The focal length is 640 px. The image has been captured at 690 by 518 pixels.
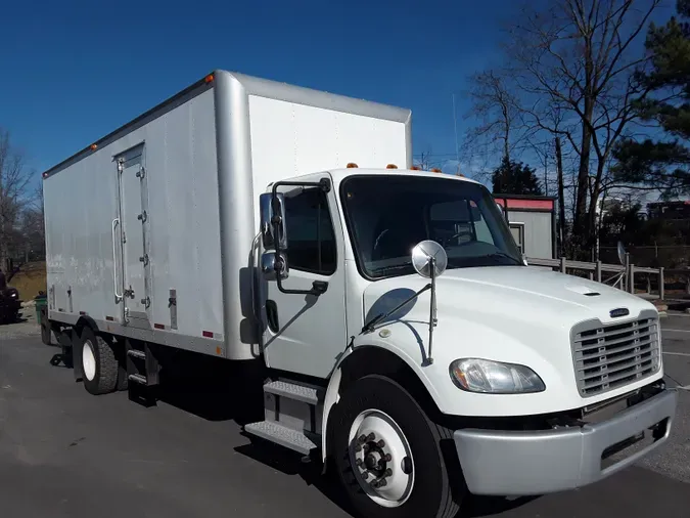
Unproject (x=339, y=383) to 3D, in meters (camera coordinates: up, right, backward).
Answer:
(-0.87, -0.04, -4.52)

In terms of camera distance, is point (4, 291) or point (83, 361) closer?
point (83, 361)

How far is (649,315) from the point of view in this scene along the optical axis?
13.9 feet

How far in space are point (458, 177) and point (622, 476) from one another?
2725 mm

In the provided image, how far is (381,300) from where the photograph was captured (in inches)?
170

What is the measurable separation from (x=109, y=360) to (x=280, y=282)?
4.58m

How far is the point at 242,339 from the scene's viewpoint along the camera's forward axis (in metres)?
5.52

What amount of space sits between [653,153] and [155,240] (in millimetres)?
22843

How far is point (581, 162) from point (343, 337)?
87.0 feet

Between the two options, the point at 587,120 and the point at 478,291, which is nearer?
the point at 478,291

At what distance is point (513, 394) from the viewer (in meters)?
3.48

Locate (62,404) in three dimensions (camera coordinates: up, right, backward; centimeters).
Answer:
(-191, -369, -843)

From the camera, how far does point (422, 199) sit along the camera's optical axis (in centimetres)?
501

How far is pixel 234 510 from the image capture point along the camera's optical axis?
466cm

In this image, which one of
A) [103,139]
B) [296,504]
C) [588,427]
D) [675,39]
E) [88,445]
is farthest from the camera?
[675,39]

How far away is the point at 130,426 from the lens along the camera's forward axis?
7.15 m

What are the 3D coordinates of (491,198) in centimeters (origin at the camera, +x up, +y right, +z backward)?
(52, 124, -548)

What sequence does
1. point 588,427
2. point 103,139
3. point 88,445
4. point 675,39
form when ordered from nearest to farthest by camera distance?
1. point 588,427
2. point 88,445
3. point 103,139
4. point 675,39

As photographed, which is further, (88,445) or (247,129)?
(88,445)

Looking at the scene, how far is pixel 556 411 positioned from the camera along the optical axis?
351 centimetres

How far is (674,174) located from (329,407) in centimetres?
2425

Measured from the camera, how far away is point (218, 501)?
486 centimetres

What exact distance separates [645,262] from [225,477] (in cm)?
2399
